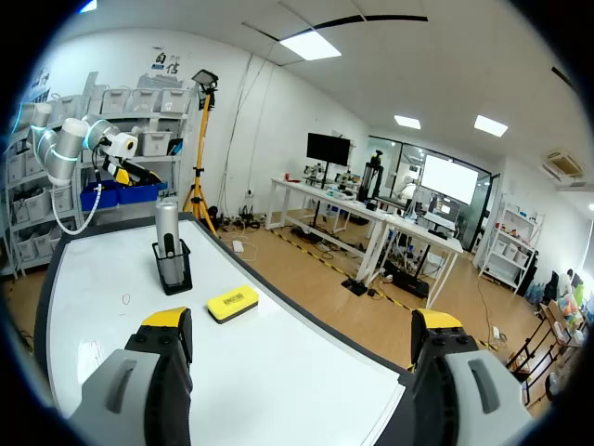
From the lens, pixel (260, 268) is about 188 cm away.
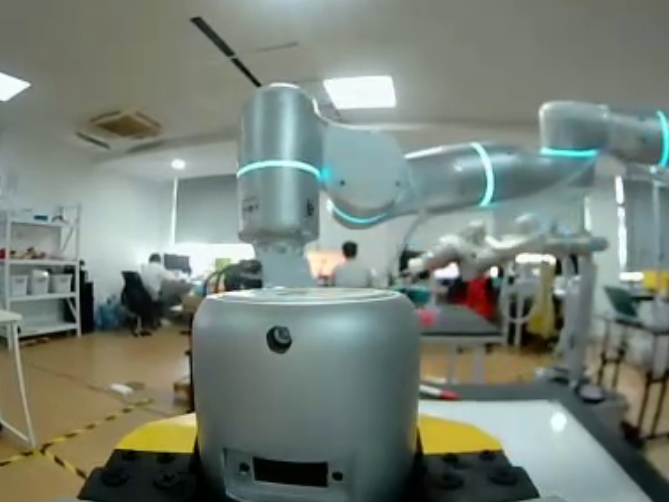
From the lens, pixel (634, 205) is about 386 cm away.
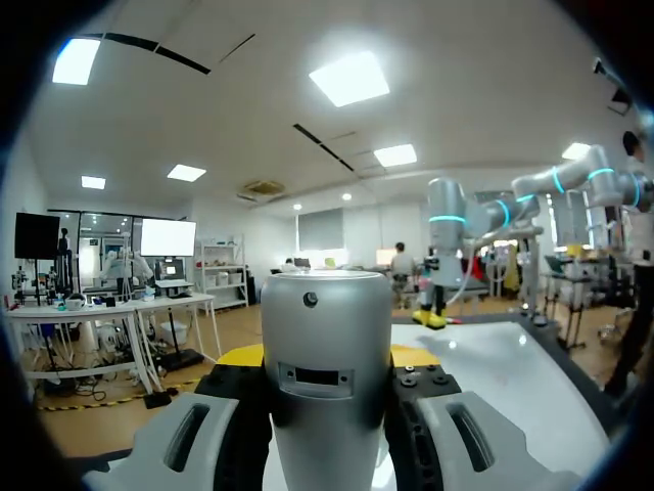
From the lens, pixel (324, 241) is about 550 cm away.
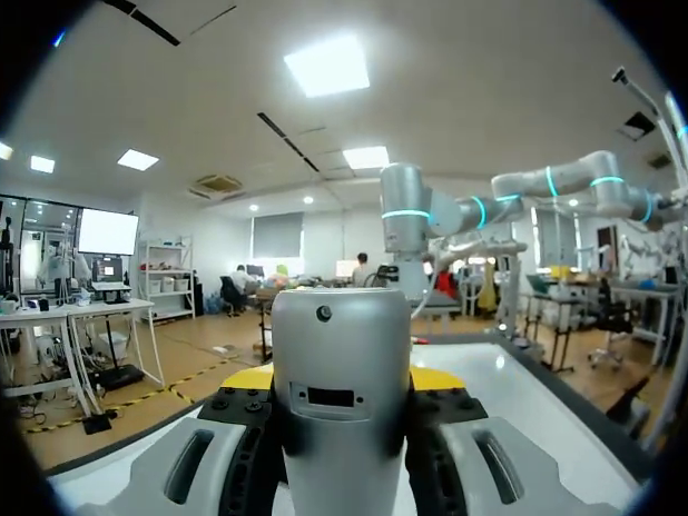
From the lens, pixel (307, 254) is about 518 cm away.
